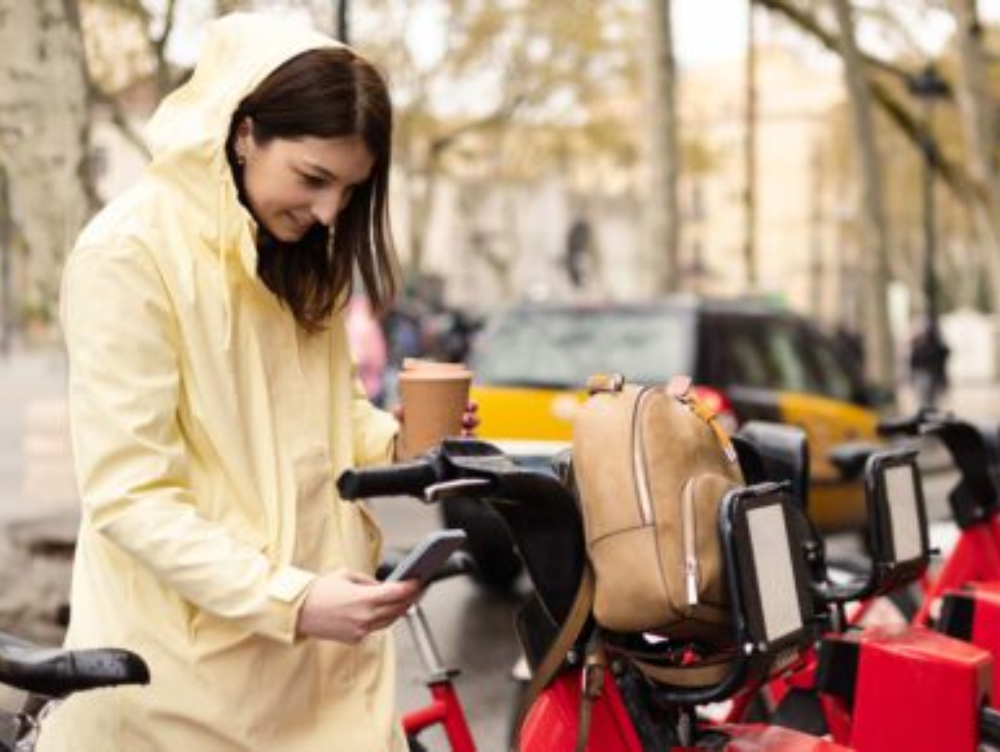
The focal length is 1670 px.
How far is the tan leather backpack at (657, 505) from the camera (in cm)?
243.4
